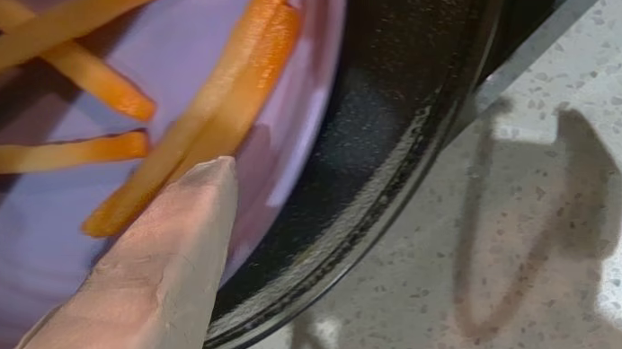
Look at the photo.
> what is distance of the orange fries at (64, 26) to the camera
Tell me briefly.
18.1 cm.
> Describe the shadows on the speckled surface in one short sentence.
Dark, soft-edged shadows fall across the speckled surface on the right.
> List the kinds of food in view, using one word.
Fries
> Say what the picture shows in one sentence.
A pale gripper finger reaches over orange, fry-like strips in a purple dish, with a dark, round-rimmed container around it on a speckled grey surface.
